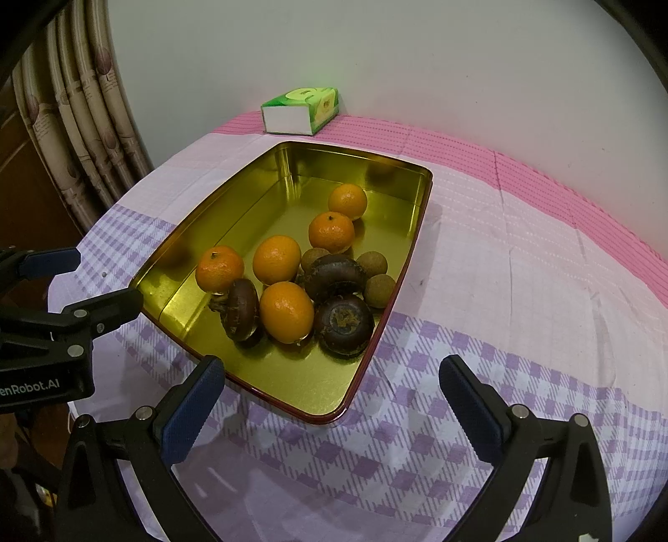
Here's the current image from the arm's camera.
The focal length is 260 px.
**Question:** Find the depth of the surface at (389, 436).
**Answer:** 0.137 metres

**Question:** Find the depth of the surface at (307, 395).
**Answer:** 0.154 metres

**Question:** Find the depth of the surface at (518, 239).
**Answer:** 0.232 metres

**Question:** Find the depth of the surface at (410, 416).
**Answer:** 0.143 metres

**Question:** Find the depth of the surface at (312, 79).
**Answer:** 0.402 metres

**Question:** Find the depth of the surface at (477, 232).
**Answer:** 0.237 metres

